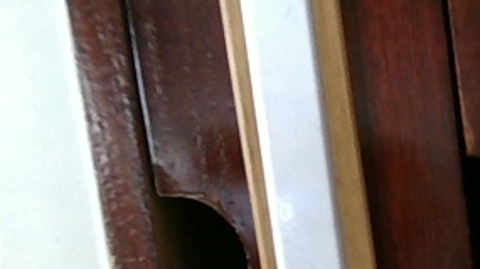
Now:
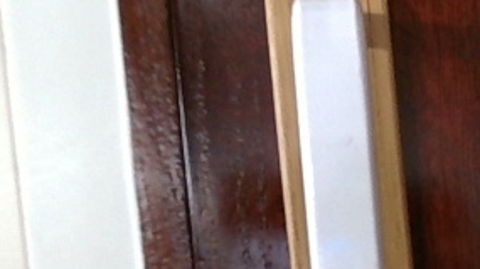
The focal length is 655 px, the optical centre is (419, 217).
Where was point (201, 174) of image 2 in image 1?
[149, 63]
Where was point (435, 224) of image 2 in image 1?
[378, 107]
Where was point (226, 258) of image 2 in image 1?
[179, 144]
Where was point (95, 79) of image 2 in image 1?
out of view
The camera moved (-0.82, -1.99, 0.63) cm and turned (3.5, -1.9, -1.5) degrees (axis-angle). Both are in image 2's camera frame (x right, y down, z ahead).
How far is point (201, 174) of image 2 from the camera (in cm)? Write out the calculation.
Match in image 1: (149, 63)
Lens distortion: small
Corrected for the turn = (149, 63) rotated by (-3.5, 1.9, 1.5) degrees = (181, 100)
Shift in y = 100 − 174 = -74 px
Pixels from centre = 100 − 217 = -117 px
Depth = (focal length × move down − pixels from centre × move ahead) / shift = (655 × (-1.99) − (-117) × 0.63) / (-74) = (-1303.45 − (-73.71)) / (-74) = -1229.74 / (-74) = 16.6 cm
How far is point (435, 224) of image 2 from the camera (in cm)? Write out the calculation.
Match in image 1: (378, 107)
Lens distortion: small
Corrected for the turn = (378, 107) rotated by (-3.5, 1.9, 1.5) degrees = (402, 147)
Shift in y = 147 − 224 = -77 px
Pixels from centre = 147 − 217 = -70 px
Depth = (focal length × move down − pixels from centre × move ahead) / shift = (655 × (-1.99) − (-70) × 0.63) / (-77) = (-1303.45 − (-44.1)) / (-77) = -1259.35 / (-77) = 16.4 cm
